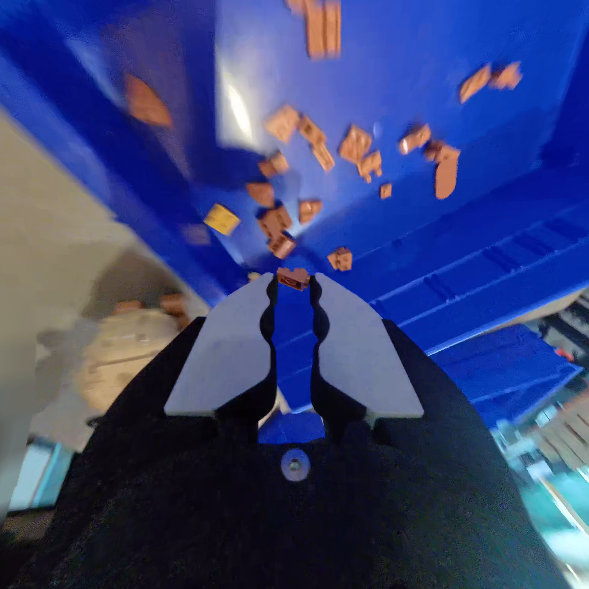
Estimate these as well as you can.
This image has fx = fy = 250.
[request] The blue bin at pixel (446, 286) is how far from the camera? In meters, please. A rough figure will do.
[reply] Around 0.18m.
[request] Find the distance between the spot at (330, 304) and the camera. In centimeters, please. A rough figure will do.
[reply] Around 10cm.
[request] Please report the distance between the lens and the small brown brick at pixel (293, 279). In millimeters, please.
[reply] Around 133mm.
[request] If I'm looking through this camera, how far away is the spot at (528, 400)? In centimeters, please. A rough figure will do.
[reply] Around 42cm.
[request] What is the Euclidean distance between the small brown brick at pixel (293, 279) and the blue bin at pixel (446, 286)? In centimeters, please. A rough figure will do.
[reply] Around 12cm.
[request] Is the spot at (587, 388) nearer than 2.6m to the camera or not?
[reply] Yes.
